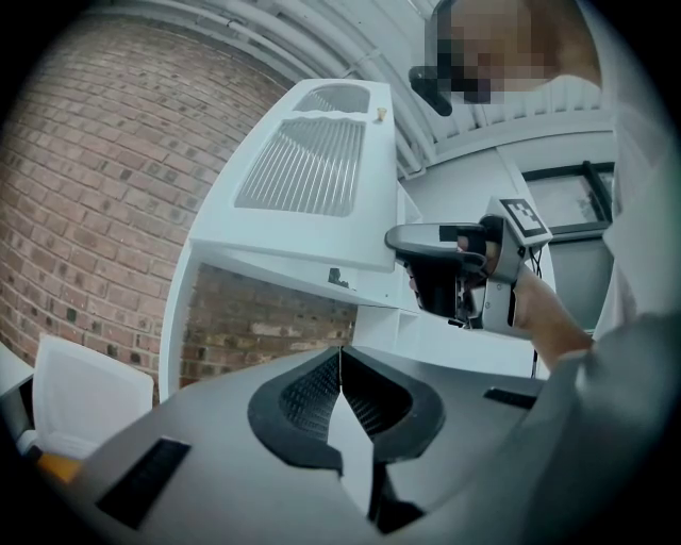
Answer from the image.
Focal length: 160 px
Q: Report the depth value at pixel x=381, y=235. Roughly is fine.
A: It's roughly 18 cm from the lens.
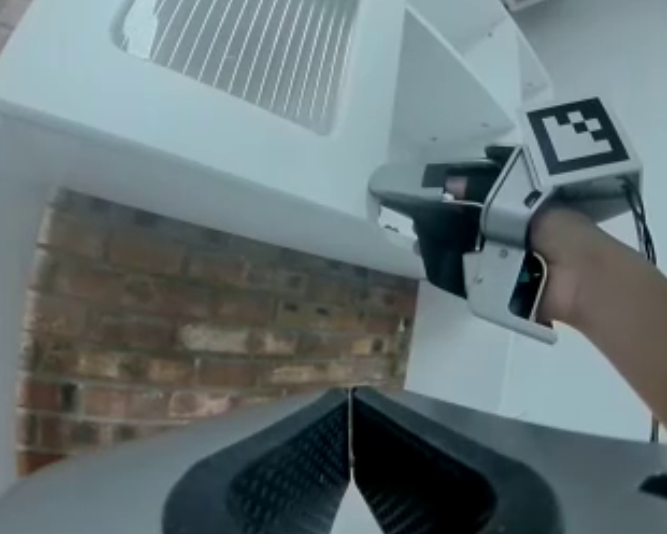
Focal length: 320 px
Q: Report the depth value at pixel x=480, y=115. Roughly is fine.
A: It's roughly 56 cm from the lens.
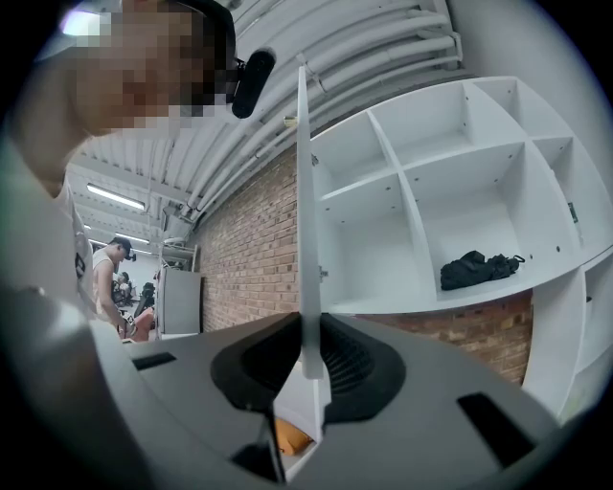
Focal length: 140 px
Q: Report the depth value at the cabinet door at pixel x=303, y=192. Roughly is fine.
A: It's roughly 13 cm from the lens.
